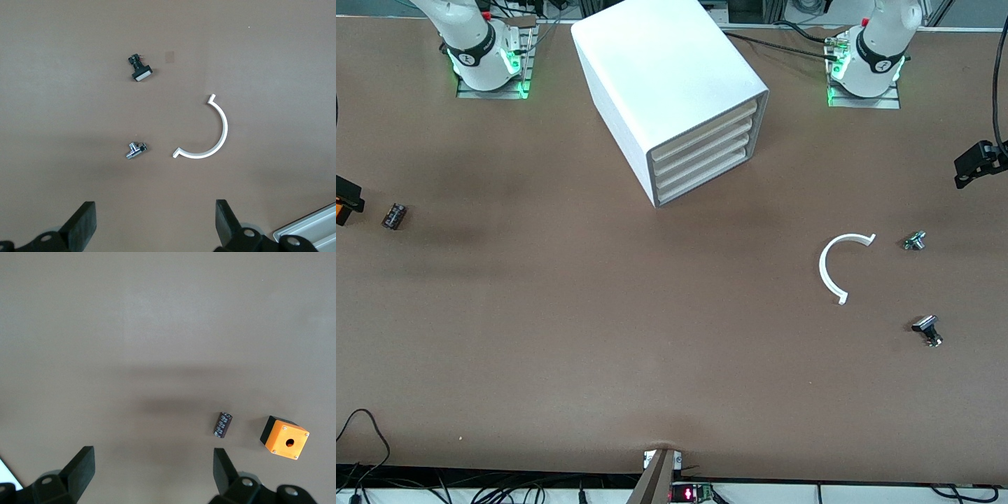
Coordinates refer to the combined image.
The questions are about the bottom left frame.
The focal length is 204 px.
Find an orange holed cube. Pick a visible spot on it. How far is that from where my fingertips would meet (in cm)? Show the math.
Where the fingertips would meet: pixel (156, 452), depth: about 16.4 cm
Orange holed cube: pixel (286, 439), depth: about 48.4 cm
Forward = object depth - fingertip depth = 48.4 - 16.4 = 32.0 cm
Right of the fingertips: about 29.4 cm
Down from the fingertips: about 8.5 cm
Distance = sqrt(forward^2 + right^2 + down^2) = sqrt(32.0^2 + 29.4^2 + 8.5^2) = 44.3 cm
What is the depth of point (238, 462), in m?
0.56
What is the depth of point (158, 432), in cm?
54.5
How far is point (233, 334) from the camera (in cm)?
49.5
